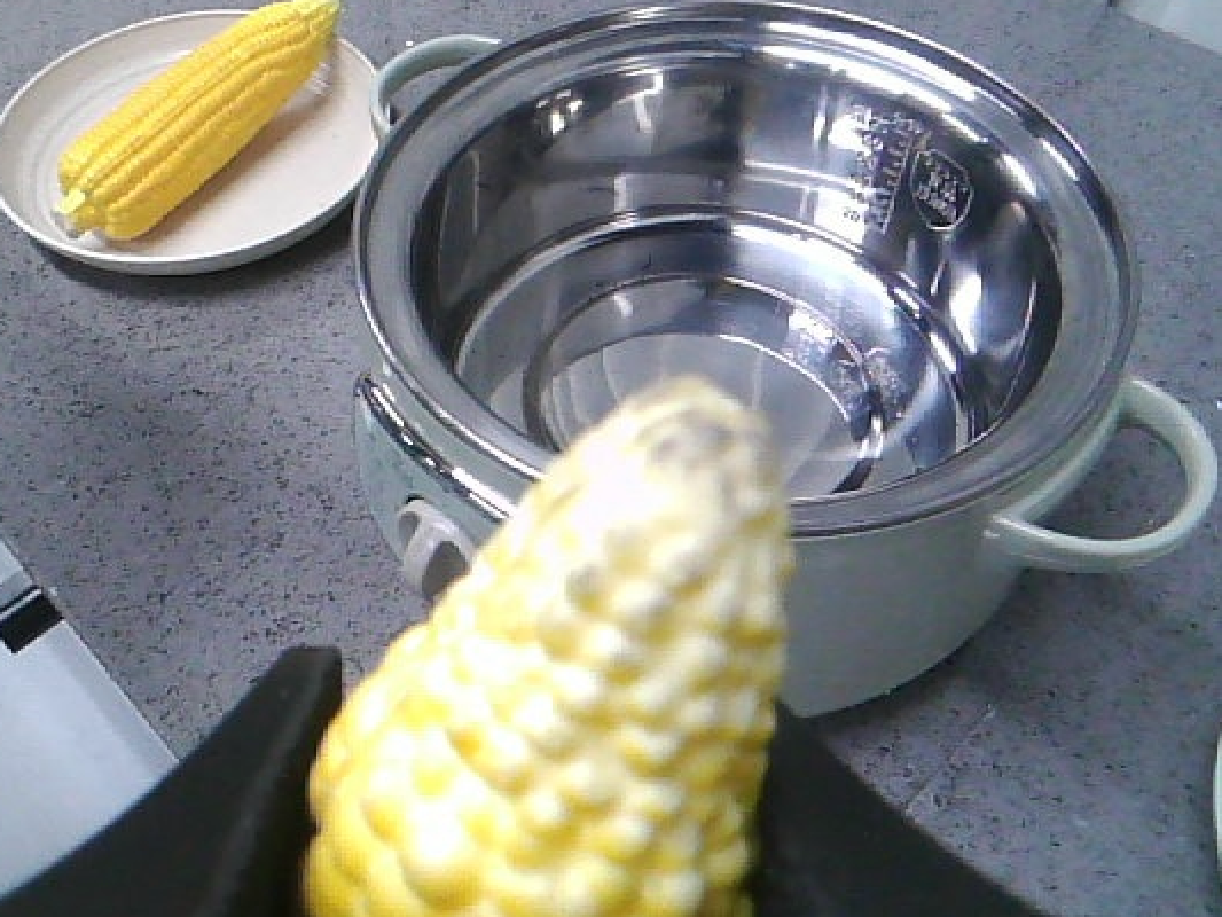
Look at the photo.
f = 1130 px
**Question:** longest dimension the cob at pixel (x=186, y=122)
Don't use digits.
**Answer:** eighteen centimetres

